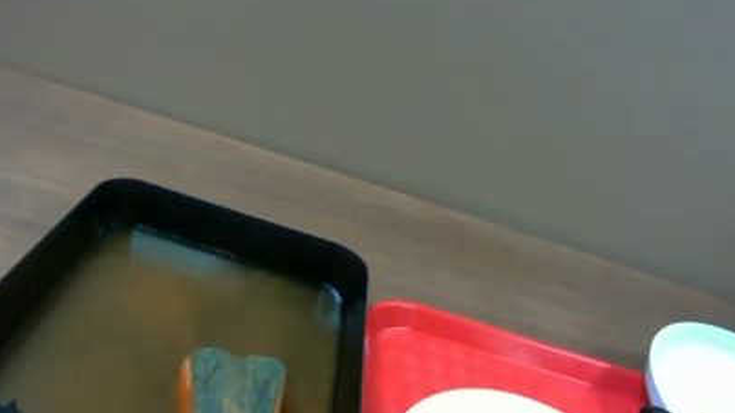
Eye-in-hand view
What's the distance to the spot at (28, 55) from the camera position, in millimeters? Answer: 549mm
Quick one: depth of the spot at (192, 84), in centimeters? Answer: 56.9cm
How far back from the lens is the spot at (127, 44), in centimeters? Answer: 54.9cm
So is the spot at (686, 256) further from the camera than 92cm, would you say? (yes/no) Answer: no
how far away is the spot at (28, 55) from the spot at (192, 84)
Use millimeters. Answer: 157mm
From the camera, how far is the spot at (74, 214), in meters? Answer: 0.340m
